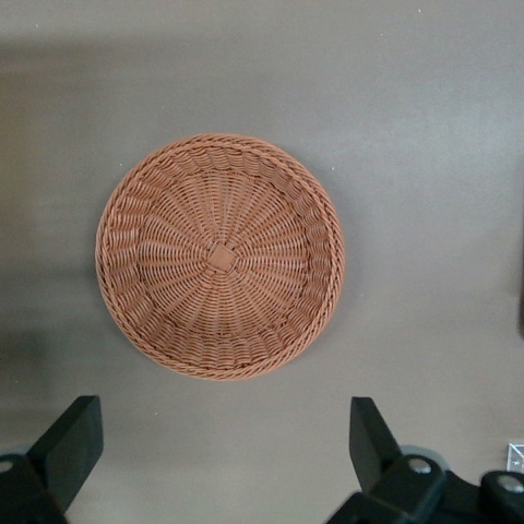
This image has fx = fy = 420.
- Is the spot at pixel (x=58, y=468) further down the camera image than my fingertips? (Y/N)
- Y
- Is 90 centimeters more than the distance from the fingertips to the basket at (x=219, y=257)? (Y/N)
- Y
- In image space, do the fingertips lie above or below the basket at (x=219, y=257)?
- below
